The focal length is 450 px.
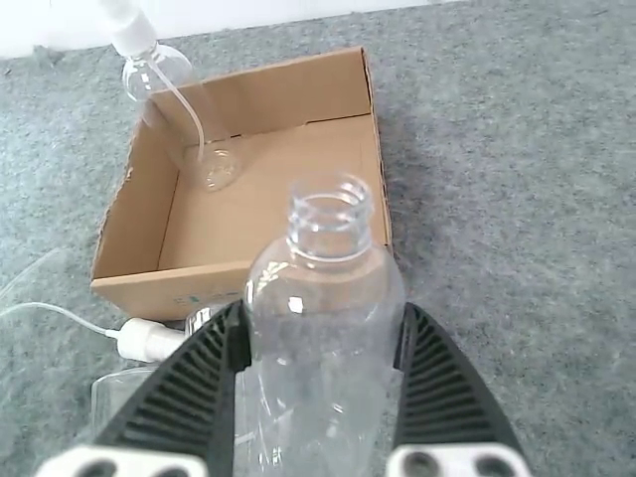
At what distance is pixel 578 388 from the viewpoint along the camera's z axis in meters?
0.275

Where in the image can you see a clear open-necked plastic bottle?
[323,298]

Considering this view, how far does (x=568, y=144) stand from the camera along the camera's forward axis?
0.372 metres

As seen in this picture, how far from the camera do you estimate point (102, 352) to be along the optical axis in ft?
1.106

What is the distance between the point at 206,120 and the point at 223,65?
0.189 metres

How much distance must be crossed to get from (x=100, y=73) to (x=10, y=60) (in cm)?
18.0

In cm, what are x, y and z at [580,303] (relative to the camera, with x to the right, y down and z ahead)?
(17.0, 4.3, 30.1)

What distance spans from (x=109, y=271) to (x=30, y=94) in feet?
1.292

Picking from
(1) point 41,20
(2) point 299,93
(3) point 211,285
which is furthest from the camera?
(1) point 41,20

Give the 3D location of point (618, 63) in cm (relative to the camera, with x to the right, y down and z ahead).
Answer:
(26.8, -16.2, 41.2)

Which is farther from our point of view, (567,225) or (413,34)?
(413,34)

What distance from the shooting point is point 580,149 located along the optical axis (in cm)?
36.8

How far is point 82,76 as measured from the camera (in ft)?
1.870

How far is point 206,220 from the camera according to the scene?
0.401m

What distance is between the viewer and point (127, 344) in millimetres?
317

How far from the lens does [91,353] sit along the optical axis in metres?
0.338

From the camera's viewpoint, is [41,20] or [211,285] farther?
[41,20]

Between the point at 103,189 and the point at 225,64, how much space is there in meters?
0.208
